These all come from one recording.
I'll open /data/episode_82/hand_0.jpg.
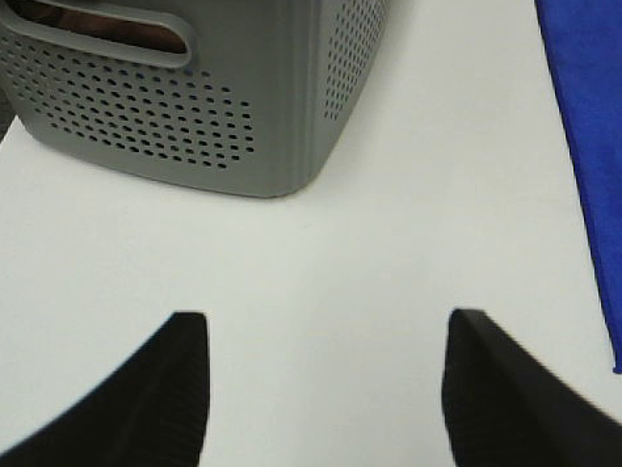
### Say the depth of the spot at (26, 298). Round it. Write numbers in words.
forty-two centimetres

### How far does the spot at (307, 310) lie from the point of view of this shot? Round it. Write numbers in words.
forty-one centimetres

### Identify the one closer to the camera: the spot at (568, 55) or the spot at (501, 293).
the spot at (501, 293)

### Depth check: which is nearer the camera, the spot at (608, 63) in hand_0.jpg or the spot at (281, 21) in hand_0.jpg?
the spot at (281, 21) in hand_0.jpg

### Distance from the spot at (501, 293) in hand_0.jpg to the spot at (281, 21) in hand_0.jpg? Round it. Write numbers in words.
twenty-two centimetres

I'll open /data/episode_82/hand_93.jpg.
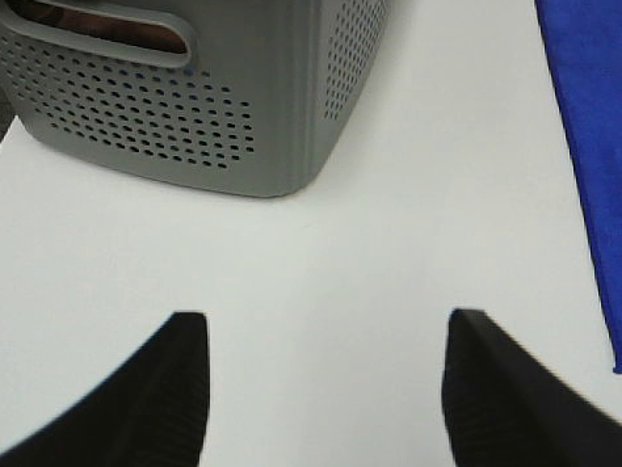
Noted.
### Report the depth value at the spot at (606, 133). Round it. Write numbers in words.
forty-nine centimetres

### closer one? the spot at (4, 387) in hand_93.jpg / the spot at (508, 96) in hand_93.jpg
the spot at (4, 387) in hand_93.jpg

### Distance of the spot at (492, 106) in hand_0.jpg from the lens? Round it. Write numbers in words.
fifty-two centimetres

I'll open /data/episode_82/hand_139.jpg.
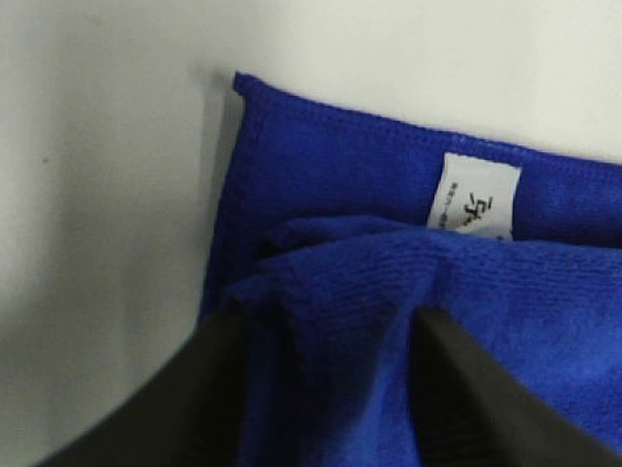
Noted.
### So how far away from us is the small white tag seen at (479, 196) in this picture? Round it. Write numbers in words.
seventeen centimetres

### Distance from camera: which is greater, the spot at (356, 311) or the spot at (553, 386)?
the spot at (553, 386)

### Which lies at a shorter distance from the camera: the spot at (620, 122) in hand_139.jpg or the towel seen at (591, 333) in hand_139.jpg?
the towel seen at (591, 333) in hand_139.jpg

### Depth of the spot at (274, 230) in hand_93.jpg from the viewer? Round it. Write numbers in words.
forty-five centimetres

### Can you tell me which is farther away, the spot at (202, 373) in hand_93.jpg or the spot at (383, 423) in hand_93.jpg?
the spot at (383, 423) in hand_93.jpg

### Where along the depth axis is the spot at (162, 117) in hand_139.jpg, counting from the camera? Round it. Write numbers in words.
fourteen centimetres

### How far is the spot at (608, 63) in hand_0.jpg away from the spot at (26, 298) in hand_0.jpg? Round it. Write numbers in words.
forty-eight centimetres

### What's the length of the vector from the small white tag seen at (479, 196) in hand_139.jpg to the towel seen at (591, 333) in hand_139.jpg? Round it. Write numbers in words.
four centimetres

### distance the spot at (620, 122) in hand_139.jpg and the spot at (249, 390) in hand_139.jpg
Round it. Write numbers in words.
fourteen centimetres

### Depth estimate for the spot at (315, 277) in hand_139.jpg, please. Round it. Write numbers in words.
thirteen centimetres

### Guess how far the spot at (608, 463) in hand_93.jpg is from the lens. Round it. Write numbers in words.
seven centimetres

